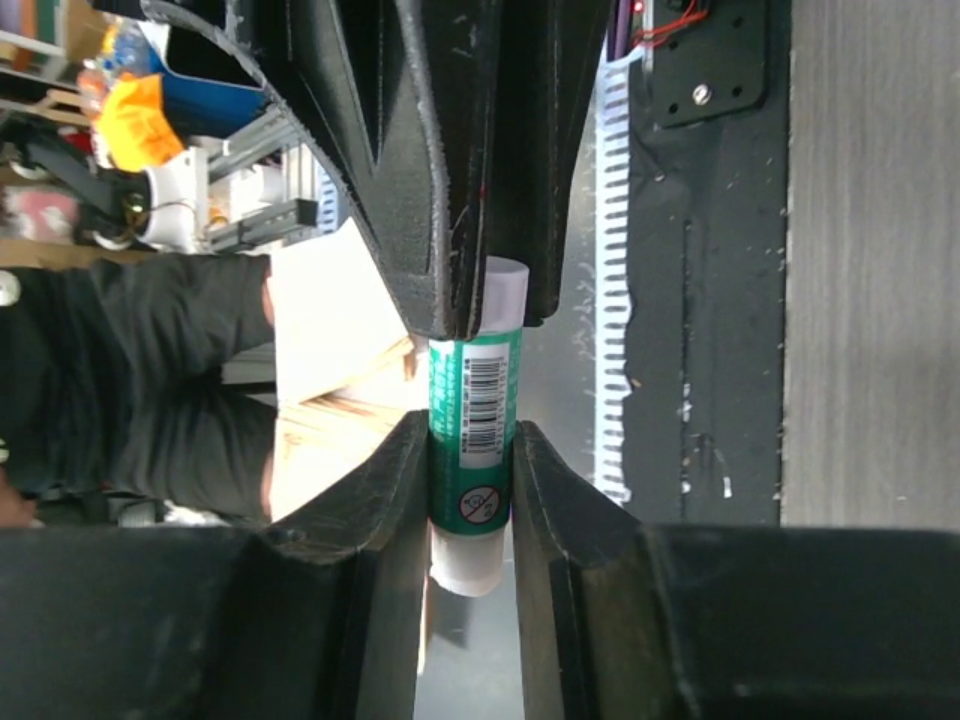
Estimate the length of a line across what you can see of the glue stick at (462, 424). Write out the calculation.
Real size ≈ 1.8 cm
Opposite edges: (429, 422), (513, 429)
Size in the image = √((513 − 429)² + (429 − 422)²) = 84 px
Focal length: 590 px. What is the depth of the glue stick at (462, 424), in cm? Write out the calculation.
Distance = focal length × real size ÷ size in the image = 590 × 1.8 ÷ 84 = 12.6 cm
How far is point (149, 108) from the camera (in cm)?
195.4
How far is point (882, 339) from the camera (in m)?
0.30
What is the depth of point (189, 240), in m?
0.82
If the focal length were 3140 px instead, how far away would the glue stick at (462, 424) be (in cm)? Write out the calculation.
Distance = focal length × real size ÷ size in the image = 3140 × 1.8 ÷ 84 = 67.3 cm
